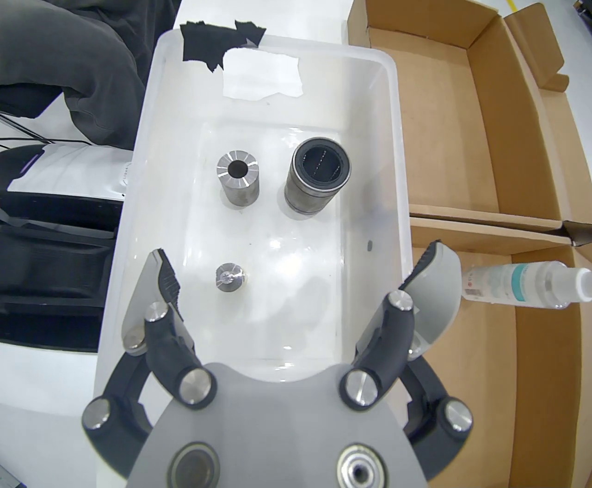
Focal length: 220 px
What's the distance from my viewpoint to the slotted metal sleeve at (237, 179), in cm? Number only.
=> 19.9
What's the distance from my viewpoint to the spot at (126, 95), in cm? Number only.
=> 42.4
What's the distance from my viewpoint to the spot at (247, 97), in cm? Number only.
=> 22.8
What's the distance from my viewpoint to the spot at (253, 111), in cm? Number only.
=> 24.7
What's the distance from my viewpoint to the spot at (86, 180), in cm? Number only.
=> 45.5
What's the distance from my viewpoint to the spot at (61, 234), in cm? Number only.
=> 48.9
